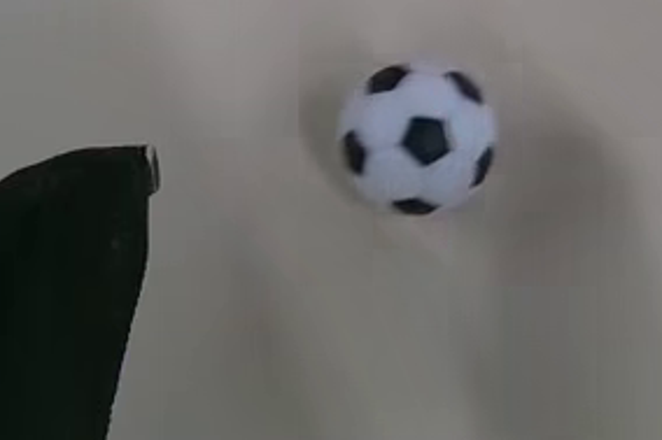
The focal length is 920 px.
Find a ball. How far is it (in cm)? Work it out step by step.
Location: (418, 133)
Opposite edges: (339, 139), (495, 139)
Apparent span = 495 - 339 = 156 px
Physical span ≈ 2.1 cm
Depth = focal length · physical span / apparent span = 920 · 2.1 / 156 = 12.4 cm
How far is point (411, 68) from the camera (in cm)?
12.4
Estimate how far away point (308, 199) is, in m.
0.132
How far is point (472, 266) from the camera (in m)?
0.129
